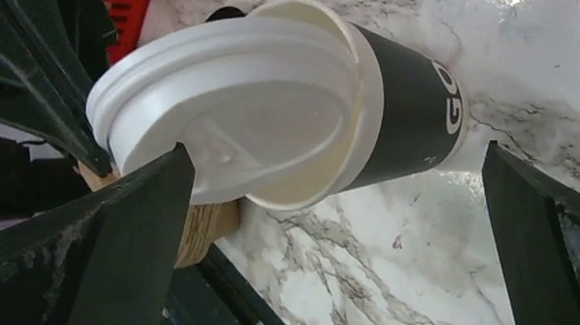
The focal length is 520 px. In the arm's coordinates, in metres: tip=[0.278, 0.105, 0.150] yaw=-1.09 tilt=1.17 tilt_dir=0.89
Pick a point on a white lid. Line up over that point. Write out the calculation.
White lid: pixel (254, 91)
Spot straight below the gripper: (543, 163)
Offset right in the image ~ -0.014 m
Offset up in the image ~ 0.021 m
Image right, in the arm's axes = (cos(yaw), sin(yaw)) = (cos(-1.09), sin(-1.09)) = (0.462, -0.887)
Image up, in the arm's axes = (-sin(yaw), cos(yaw)) = (0.887, 0.462)
Move = offset right * image right + offset up * image up = -0.014 * (0.462, -0.887) + 0.021 * (0.887, 0.462) = (0.012, 0.022) m
Target = tip + move = (0.278, 0.105) + (0.012, 0.022) = (0.290, 0.127) m
Length of the move = sqrt(0.012**2 + 0.022**2) = 0.025 m
Lined up before moving (within 0.02 m)? 0.025 >= 0.02, so no
